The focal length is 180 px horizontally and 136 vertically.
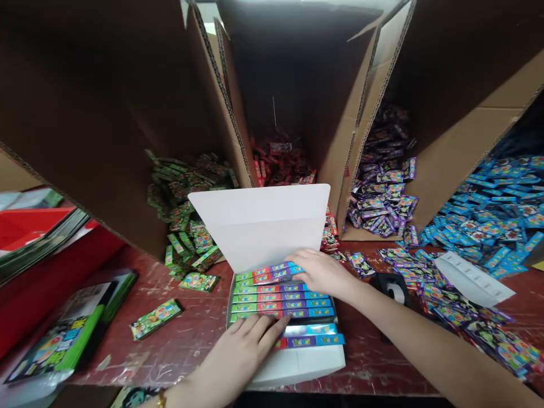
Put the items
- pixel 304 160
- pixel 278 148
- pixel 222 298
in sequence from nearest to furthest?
pixel 222 298
pixel 278 148
pixel 304 160

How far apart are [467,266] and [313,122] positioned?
733mm

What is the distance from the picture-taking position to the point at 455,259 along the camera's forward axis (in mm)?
419

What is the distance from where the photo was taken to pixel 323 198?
0.822 ft

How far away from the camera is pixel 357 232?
578mm

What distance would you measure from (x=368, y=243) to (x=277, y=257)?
1.157 feet

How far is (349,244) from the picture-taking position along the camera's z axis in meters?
0.558

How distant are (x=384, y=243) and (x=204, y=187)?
0.627m

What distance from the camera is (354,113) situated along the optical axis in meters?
0.328

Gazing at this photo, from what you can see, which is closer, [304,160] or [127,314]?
[127,314]

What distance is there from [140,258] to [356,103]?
80.0 cm

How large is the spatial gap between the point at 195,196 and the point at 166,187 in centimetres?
48.8

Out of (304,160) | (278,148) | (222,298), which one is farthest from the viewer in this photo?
(304,160)

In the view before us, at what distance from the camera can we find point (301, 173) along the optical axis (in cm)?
72.6

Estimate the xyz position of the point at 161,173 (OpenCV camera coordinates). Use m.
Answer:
(-0.327, -0.121, 0.576)

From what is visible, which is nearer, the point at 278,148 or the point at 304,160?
the point at 278,148

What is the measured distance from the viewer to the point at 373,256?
1.699ft

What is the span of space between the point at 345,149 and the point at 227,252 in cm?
38.1

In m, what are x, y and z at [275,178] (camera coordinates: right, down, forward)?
(0.016, -0.142, 0.748)

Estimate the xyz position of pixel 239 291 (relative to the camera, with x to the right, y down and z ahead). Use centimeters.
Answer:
(-6.6, 24.0, 38.7)

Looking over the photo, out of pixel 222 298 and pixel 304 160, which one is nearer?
pixel 222 298

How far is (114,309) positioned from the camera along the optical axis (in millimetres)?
472

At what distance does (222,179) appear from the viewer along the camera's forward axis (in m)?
0.605
